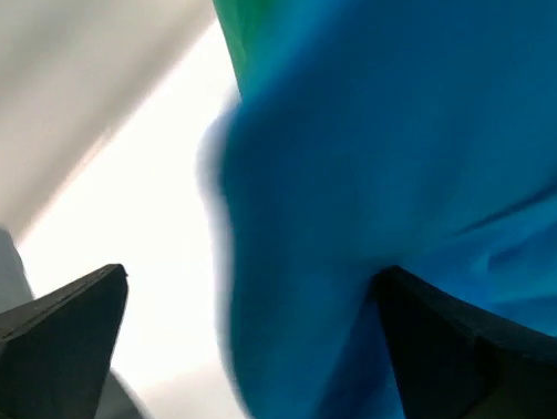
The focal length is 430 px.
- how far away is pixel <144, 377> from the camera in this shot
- Approximately 42.6 cm.
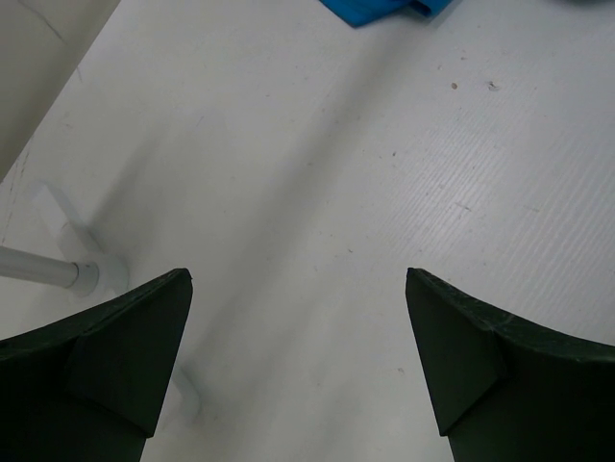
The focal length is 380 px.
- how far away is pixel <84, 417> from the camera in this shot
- Approximately 8.0 cm.
